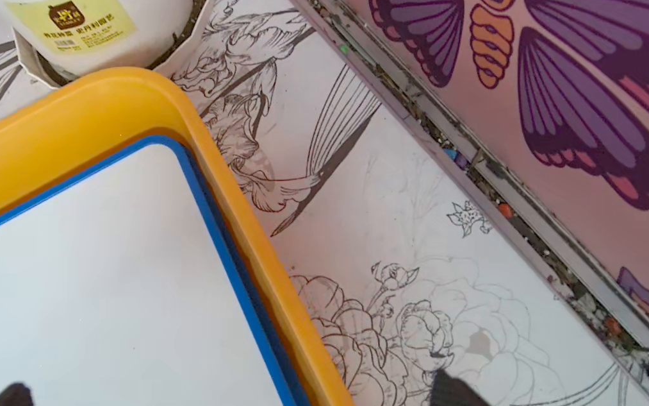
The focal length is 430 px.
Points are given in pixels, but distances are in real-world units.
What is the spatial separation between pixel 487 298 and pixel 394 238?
53 mm

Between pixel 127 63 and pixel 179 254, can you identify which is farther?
pixel 127 63

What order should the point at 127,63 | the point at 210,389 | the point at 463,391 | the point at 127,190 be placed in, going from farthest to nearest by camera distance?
the point at 127,63
the point at 127,190
the point at 210,389
the point at 463,391

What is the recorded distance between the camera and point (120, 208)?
0.758ft

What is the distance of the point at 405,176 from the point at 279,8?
5.89 inches

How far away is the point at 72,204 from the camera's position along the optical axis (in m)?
0.230

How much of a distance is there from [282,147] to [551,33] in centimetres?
15.1

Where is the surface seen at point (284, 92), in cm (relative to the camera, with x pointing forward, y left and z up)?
(29.4, 3.0, 7.2)

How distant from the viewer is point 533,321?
0.255 m

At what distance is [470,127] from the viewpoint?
332 millimetres

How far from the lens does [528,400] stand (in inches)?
9.62

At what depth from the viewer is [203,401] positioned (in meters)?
0.209

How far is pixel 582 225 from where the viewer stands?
30.2 centimetres

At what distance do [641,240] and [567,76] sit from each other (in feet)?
0.305

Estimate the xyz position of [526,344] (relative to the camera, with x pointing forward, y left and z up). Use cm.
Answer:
(25.2, -9.7, -6.5)

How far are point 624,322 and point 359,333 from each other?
0.530ft

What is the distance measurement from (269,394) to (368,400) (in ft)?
0.192

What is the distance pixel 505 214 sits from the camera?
324 millimetres

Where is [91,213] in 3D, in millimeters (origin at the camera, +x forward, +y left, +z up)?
(229, 135, -6)

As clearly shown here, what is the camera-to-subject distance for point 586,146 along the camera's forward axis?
0.847ft

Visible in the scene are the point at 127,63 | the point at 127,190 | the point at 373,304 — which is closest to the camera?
the point at 127,190

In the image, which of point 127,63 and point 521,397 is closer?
point 521,397

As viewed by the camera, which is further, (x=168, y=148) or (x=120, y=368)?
(x=168, y=148)
